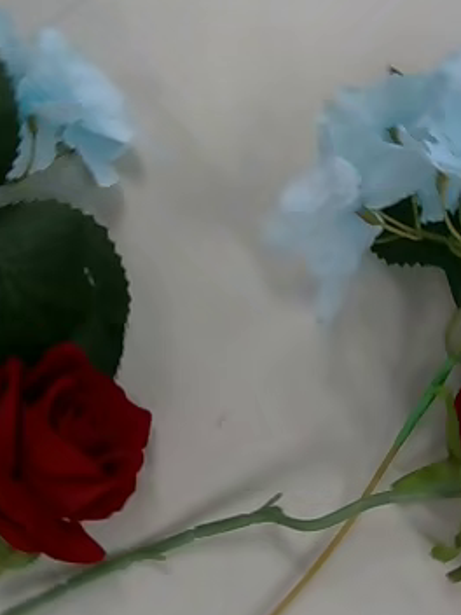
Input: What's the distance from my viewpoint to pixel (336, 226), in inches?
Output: Close to 9.3 inches.
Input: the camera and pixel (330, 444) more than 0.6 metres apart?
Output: No.
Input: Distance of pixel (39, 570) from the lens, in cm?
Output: Somewhere near 32.0 centimetres.
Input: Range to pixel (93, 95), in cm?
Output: Approximately 31.0 centimetres.
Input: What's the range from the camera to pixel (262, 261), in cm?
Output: Looks like 31.4 centimetres.
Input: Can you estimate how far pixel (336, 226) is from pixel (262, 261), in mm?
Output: 81 millimetres
